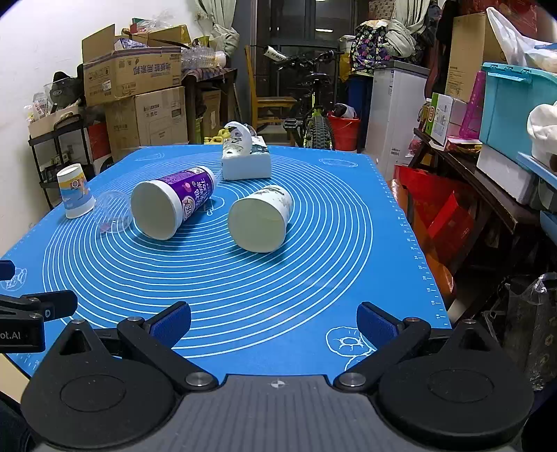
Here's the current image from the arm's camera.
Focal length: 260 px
far object pixel <140, 232> vs pixel <321, 103>:
pixel <321, 103>
pixel <181, 164> depth (from camera) (millimeters):
564
closest to lens, pixel <274, 432> or pixel <429, 75>:
pixel <274, 432>
